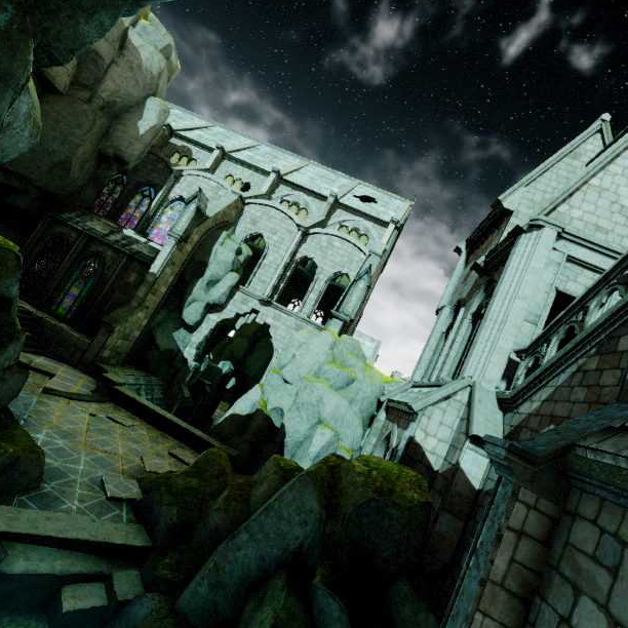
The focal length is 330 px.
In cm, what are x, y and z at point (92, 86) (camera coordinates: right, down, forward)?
(-1478, -1518, 2225)

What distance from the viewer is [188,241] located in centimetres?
2207

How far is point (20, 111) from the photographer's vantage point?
659cm

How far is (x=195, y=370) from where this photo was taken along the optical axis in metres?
25.2

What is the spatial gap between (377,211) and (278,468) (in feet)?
87.9

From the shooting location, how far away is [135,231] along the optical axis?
26049 millimetres

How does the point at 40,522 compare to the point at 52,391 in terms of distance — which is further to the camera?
the point at 52,391

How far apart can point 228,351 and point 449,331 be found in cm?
2732

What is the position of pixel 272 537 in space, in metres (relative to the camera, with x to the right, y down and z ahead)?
(-0.82, 4.40, 6.42)

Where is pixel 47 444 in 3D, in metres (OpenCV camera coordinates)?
(-8.29, 4.08, 10.22)

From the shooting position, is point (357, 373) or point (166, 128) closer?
point (357, 373)

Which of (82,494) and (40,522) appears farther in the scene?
(82,494)

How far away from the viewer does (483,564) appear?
400 cm

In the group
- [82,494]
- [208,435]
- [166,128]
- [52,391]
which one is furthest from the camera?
[166,128]

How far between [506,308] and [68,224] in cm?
2647

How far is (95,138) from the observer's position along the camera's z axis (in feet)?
73.5

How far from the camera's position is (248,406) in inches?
689

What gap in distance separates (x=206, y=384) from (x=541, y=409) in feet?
83.9

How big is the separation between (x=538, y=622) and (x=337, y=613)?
3.20 meters

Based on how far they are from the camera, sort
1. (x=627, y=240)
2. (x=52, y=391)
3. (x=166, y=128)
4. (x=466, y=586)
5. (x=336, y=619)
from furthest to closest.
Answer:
(x=166, y=128)
(x=52, y=391)
(x=627, y=240)
(x=336, y=619)
(x=466, y=586)

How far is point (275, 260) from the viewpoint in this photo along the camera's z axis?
25.4m

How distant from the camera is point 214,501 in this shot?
343 inches

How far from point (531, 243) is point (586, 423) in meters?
7.20
